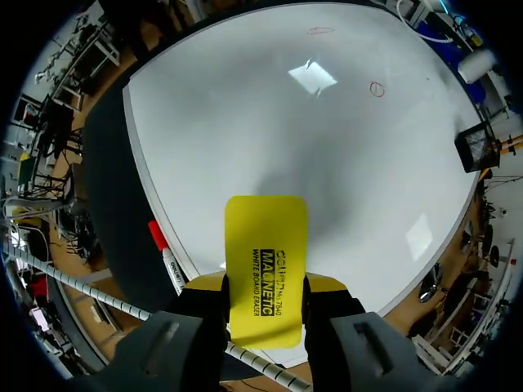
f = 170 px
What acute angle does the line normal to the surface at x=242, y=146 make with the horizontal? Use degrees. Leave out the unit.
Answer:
90
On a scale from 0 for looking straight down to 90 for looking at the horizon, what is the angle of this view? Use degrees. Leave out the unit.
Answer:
7
